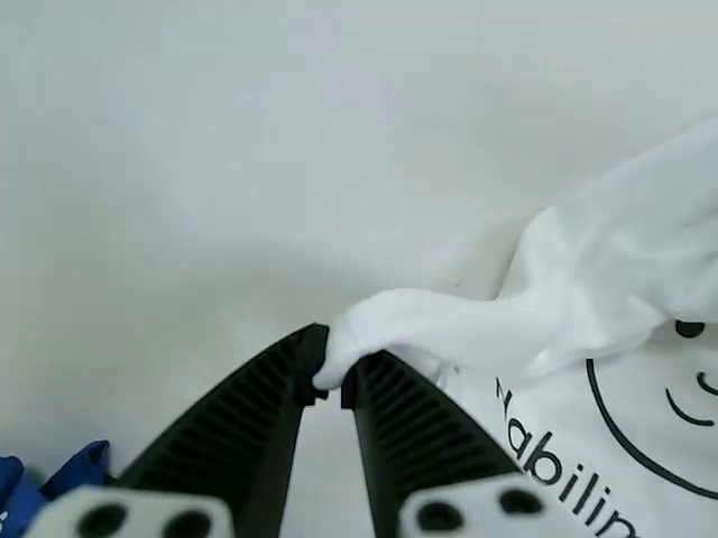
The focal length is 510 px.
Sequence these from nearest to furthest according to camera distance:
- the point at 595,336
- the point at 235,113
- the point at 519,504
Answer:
the point at 519,504
the point at 595,336
the point at 235,113

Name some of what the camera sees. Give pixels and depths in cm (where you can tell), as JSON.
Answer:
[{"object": "blue cloth", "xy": [79, 471], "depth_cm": 24.7}, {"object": "white shirt", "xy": [449, 326]}]

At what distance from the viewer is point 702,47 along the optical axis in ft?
0.659

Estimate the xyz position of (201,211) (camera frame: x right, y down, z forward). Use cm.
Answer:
(-7.7, -2.8, 24.7)

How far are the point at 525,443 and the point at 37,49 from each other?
0.999 ft

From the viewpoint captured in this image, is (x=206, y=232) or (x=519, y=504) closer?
(x=519, y=504)

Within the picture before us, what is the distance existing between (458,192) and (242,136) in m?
0.105

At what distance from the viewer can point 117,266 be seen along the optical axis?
257mm

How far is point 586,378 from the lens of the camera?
0.659ft

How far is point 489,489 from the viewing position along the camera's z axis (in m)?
0.078

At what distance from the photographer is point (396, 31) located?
0.226 metres

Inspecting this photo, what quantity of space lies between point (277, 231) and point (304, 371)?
132mm

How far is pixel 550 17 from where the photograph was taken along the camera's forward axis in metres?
0.213

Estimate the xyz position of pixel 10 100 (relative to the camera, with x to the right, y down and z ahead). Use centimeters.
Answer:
(-18.5, -9.0, 27.0)

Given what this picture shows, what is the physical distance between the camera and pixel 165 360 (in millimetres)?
251

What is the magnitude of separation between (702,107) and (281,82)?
0.587 feet

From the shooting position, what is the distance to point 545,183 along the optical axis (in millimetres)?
215

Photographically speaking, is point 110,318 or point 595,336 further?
point 110,318
